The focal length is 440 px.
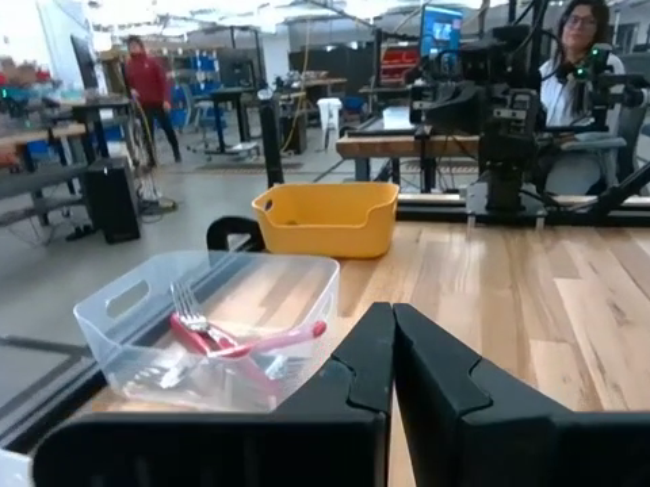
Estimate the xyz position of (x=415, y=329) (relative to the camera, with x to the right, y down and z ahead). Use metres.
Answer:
(0.018, 0.017, 0.086)

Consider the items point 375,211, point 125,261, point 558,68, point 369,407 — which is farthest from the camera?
point 125,261

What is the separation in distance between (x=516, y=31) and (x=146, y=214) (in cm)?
384.9

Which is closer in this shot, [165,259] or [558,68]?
[165,259]

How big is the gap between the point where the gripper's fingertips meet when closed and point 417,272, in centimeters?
47.1

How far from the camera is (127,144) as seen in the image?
15.942 feet

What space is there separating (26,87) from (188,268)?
4157 mm

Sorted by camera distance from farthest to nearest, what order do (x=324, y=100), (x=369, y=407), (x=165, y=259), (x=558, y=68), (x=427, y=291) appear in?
(x=324, y=100) → (x=558, y=68) → (x=427, y=291) → (x=165, y=259) → (x=369, y=407)

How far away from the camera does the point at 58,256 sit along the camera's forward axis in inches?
127.82

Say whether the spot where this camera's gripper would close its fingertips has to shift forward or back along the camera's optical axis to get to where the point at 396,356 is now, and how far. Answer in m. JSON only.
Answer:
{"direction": "back", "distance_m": 0.029}

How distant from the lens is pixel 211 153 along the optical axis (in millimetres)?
5994

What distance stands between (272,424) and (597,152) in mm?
2174

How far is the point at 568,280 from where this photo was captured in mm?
508

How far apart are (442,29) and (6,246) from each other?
3.57 metres

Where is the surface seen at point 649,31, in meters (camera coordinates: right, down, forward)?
(2.829, -1.851, 3.614)

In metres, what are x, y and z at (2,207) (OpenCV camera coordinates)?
(-2.574, -0.287, 3.667)

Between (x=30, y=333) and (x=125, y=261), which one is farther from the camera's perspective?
(x=125, y=261)

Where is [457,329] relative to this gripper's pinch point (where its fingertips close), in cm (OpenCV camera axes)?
(11.6, 6.7, 32.4)

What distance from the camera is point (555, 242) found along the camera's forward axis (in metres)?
0.62

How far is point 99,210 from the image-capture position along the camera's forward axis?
11.303 feet

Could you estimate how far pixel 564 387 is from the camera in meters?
0.34

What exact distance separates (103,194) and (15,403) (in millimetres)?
2008

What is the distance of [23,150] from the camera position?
12.205 feet

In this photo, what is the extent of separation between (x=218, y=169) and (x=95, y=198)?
2.18 m

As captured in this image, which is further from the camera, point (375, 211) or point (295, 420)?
point (375, 211)

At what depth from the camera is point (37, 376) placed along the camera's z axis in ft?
6.16

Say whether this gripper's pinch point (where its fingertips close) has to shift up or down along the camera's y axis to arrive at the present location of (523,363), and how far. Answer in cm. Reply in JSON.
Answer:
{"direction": "down", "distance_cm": 8.6}
